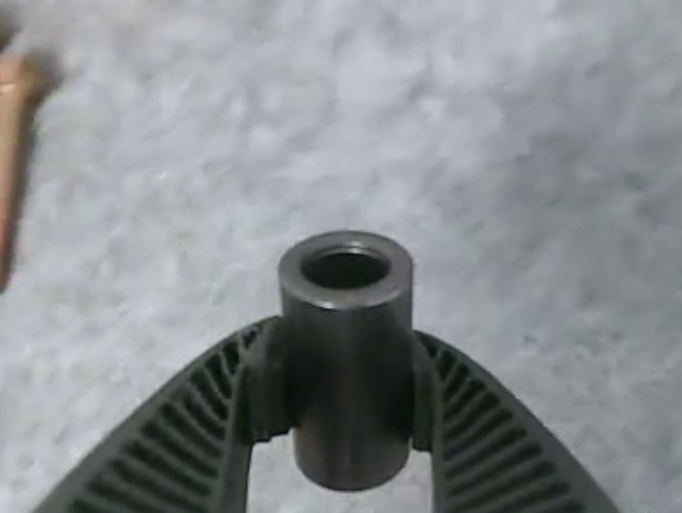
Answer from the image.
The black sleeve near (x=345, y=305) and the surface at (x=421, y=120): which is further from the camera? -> The surface at (x=421, y=120).
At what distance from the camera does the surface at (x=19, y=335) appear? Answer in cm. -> Roughly 25.3 cm.
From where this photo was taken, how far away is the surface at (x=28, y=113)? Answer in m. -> Roughly 0.263 m.
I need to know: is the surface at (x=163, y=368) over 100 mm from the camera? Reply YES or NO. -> YES.
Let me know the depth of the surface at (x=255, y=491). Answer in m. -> Roughly 0.233 m.
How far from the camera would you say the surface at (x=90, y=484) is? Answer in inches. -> Roughly 3.6 in.
